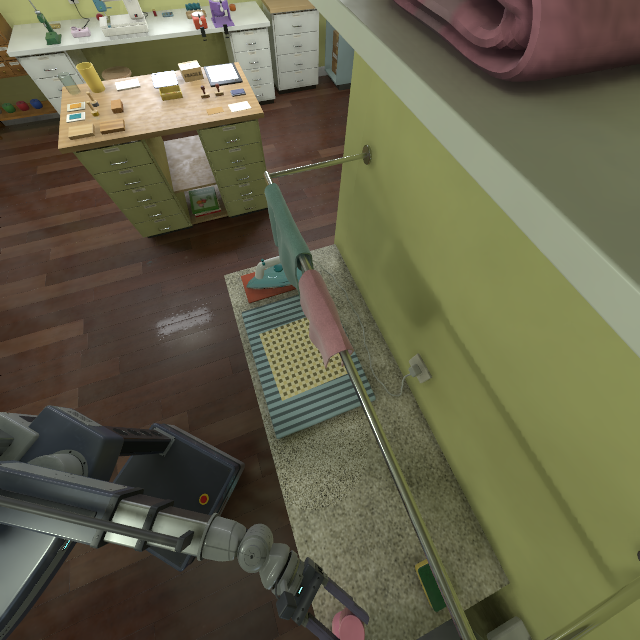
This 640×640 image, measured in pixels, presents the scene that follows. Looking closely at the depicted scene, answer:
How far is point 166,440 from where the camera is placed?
1.397 meters

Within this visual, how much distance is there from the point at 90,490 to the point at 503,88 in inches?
33.78

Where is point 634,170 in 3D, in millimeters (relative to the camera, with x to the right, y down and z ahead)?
(173, -82, 142)

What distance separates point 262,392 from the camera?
96.1 centimetres

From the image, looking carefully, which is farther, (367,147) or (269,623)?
(269,623)

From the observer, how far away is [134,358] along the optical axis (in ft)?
6.294

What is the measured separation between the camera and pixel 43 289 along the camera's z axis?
2148 mm

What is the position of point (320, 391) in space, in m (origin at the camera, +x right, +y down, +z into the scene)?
(0.002, 0.263, 0.950)

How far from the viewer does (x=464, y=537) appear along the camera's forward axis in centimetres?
79.2

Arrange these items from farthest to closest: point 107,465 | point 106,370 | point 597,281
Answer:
point 106,370 → point 107,465 → point 597,281

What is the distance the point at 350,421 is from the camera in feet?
3.037

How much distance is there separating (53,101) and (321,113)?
9.472 ft

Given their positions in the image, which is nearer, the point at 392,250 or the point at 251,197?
the point at 392,250

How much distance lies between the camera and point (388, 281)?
879mm

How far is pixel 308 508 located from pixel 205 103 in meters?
2.456

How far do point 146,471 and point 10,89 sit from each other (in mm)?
4448

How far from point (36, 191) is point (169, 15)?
7.495 feet

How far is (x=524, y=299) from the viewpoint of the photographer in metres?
0.438

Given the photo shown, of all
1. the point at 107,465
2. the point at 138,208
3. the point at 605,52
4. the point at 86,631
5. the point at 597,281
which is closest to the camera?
the point at 597,281

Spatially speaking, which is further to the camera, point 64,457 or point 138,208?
point 138,208

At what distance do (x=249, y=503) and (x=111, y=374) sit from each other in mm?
1327

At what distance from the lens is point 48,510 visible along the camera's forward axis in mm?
491

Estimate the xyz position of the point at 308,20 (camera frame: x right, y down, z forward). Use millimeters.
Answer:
(-132, -3428, 2962)
